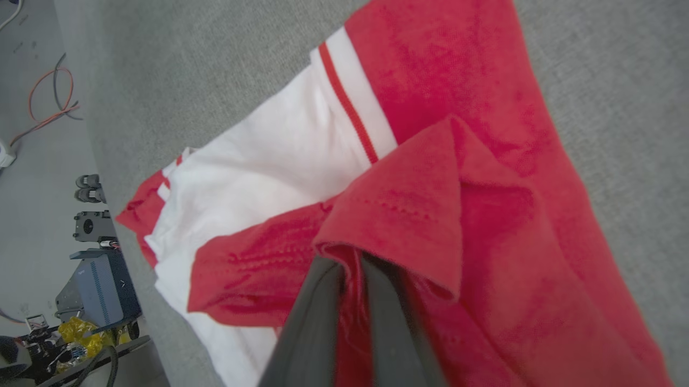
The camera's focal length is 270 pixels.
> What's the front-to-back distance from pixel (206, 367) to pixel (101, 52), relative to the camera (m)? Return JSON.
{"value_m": 0.036}
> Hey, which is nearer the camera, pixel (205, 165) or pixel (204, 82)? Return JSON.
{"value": "pixel (205, 165)"}
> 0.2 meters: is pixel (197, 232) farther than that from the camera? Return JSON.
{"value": false}
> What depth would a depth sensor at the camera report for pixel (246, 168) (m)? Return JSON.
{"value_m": 0.118}
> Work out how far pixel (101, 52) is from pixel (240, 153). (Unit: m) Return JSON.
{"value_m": 0.162}
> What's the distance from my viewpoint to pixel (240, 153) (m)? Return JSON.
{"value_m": 0.121}
